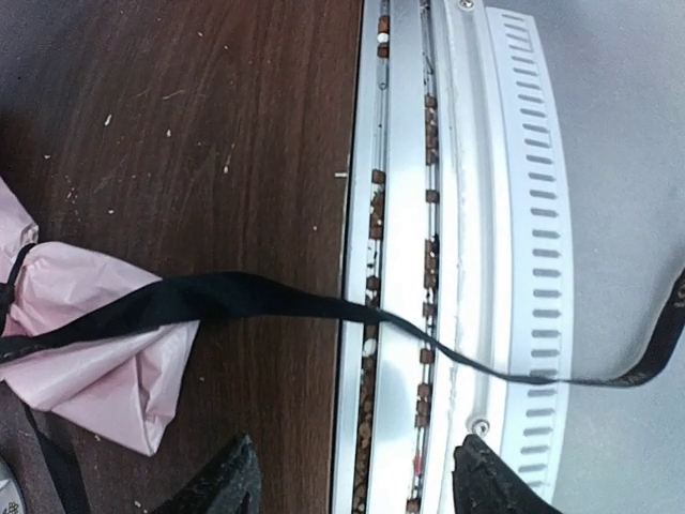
What's the camera's distance to point (371, 13)? Report lengths in cm. 21.1
Quick one: how much further out is point (522, 76) than point (170, 378)? Report lengths in cm. 3.7
In three-dimensional space, how far apart are point (285, 386) and point (234, 122)? Report lengths in cm. 15.7
What distance is point (542, 351) from the camera at? Report lengths in cm. 17.2
What's the range from the camera to point (285, 386)? Report lengths in cm. 17.9
From the camera, how far is point (411, 317)? Report lengths in cm. 18.1
Point (234, 122) is how far from the camera? Report lengths in cm. 20.2
